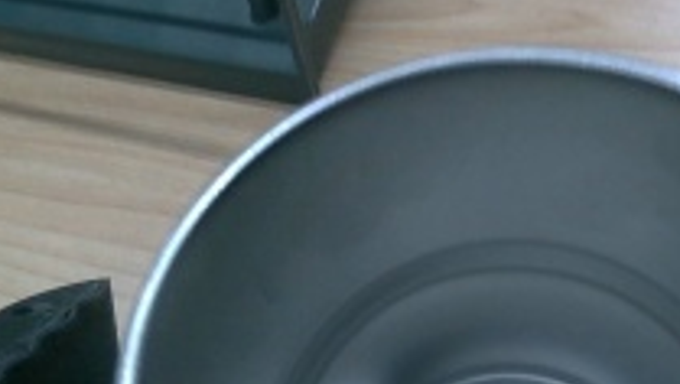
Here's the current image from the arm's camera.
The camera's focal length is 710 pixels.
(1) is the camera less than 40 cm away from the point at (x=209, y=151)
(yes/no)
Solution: Yes.
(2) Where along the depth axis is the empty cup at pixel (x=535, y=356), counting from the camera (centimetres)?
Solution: 10 cm.
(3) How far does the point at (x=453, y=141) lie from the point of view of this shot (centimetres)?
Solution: 10 cm.
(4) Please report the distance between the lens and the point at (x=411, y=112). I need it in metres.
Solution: 0.09 m.
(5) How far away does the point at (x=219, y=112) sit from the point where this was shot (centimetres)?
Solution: 22 cm.
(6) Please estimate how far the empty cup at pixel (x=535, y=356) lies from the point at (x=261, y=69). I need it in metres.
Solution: 0.13 m.
